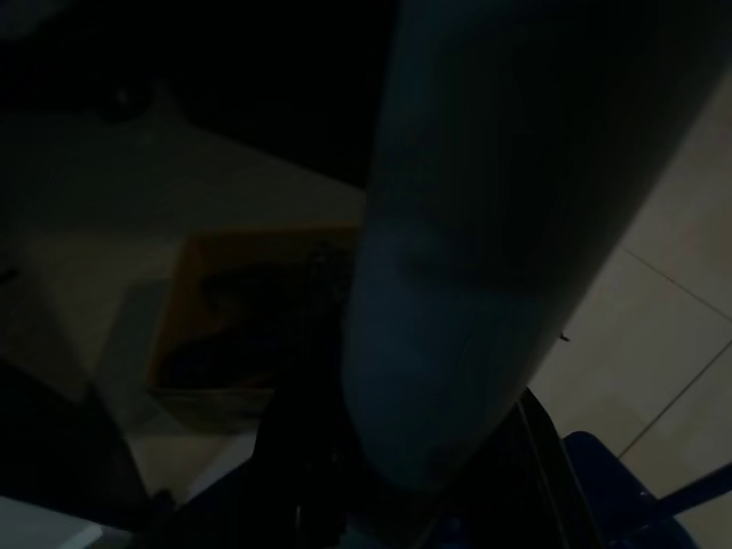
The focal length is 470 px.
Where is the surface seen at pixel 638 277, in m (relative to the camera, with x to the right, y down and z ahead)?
(0.505, 0.012, 0.870)

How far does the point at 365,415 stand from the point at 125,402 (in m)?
0.83

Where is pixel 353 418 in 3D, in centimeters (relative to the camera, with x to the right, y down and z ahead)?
(-0.2, 2.0, 6.4)

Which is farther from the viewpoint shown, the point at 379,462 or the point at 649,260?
the point at 649,260

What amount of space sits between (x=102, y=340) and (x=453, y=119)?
0.93m

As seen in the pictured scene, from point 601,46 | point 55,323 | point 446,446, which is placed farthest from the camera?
point 55,323

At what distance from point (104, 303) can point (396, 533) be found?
3.045ft

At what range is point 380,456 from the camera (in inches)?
2.55

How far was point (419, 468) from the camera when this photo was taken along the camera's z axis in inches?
2.56

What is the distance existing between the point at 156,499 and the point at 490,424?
729 mm

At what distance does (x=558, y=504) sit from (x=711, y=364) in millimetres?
903

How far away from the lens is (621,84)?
42 mm

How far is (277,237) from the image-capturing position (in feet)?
2.56

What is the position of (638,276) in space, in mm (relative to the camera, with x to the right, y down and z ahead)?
(506, 10, 872)

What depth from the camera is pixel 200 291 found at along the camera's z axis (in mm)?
793

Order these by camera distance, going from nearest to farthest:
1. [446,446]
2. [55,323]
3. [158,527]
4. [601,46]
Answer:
1. [601,46]
2. [446,446]
3. [158,527]
4. [55,323]

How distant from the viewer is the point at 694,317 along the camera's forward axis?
81.8cm

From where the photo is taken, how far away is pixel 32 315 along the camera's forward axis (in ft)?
2.79

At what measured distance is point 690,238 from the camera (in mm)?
919

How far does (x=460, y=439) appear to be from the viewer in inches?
2.44

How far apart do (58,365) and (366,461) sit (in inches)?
36.44

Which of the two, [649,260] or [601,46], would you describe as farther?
[649,260]

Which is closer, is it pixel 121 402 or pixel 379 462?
pixel 379 462
